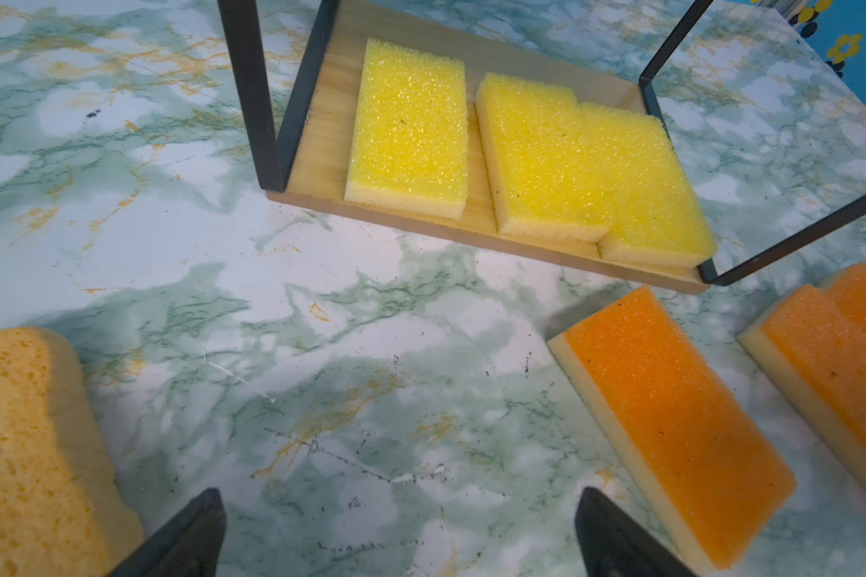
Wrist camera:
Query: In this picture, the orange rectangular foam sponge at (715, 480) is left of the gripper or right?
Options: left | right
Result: right
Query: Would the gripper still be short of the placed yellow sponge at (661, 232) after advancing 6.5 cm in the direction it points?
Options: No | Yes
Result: Yes
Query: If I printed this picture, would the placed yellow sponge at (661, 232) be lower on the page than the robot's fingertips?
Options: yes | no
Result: no
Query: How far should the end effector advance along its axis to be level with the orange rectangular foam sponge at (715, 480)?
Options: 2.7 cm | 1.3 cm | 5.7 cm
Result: 5.7 cm
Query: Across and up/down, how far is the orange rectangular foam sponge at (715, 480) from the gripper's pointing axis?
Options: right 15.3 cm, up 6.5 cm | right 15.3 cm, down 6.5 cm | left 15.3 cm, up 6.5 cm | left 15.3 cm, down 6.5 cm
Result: right 15.3 cm, down 6.5 cm
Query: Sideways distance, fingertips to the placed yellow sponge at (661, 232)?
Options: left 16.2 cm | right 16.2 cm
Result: right 16.2 cm
